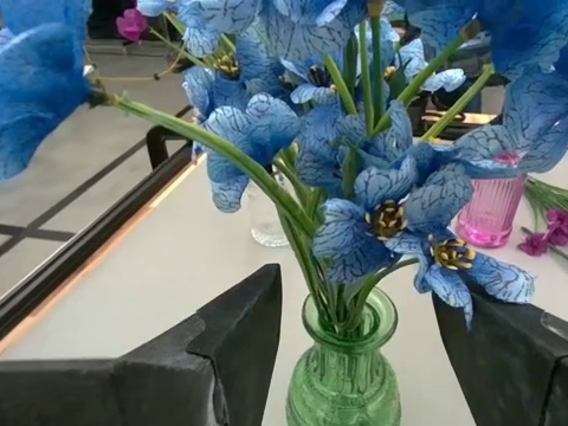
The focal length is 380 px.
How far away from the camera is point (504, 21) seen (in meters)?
0.074

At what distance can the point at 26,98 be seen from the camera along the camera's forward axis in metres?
0.077

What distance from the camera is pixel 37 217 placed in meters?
2.287

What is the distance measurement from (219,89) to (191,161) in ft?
1.828

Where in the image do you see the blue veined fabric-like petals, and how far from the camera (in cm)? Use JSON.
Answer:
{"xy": [380, 202], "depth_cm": 9.2}

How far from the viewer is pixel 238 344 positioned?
7.1 cm

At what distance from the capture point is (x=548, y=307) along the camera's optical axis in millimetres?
363

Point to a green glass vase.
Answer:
[342,369]

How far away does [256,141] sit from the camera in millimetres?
105

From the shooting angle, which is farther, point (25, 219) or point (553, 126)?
point (25, 219)

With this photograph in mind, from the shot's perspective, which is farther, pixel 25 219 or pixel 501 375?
pixel 25 219

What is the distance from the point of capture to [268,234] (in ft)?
1.544

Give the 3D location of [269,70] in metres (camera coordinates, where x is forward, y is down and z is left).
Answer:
(0.122, -0.045, 0.004)

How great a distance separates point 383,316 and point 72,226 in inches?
91.77

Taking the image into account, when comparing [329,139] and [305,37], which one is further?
[329,139]

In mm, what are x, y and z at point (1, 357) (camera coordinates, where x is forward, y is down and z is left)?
(363, 129, 249)

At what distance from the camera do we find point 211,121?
0.103 meters

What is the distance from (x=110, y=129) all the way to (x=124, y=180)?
964 mm

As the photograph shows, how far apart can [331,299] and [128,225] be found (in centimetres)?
41.3
